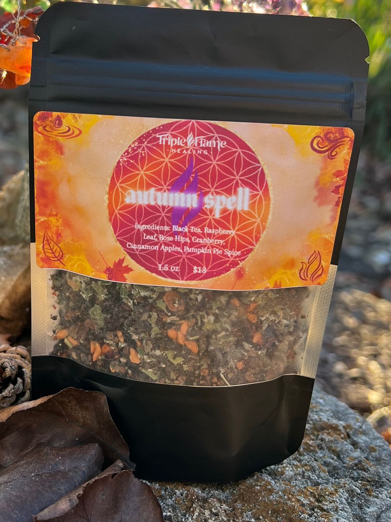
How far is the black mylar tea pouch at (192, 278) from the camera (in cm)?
20.8
